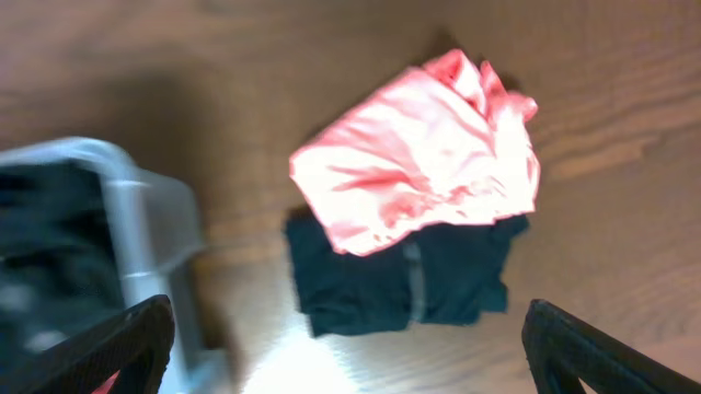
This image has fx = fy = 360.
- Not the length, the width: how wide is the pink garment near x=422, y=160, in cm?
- 13.2 cm
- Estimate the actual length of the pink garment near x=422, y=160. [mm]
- 208 mm
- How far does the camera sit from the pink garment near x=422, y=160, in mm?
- 299 mm
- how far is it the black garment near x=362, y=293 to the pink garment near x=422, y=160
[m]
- 0.127 m
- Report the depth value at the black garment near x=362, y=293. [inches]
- 12.3 in
